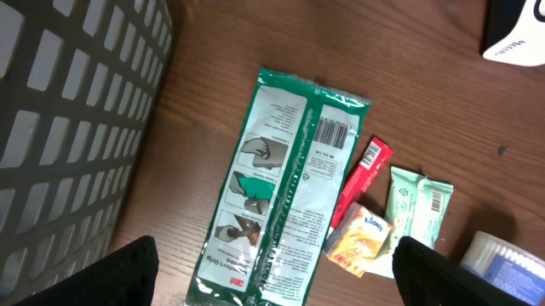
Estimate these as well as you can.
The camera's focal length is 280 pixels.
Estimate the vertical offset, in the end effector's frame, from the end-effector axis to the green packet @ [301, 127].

4.4 cm down

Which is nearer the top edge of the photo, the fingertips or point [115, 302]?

The fingertips

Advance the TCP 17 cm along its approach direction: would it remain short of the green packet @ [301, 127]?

Yes

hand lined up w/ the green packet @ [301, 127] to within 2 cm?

No

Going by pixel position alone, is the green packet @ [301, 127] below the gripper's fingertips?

No

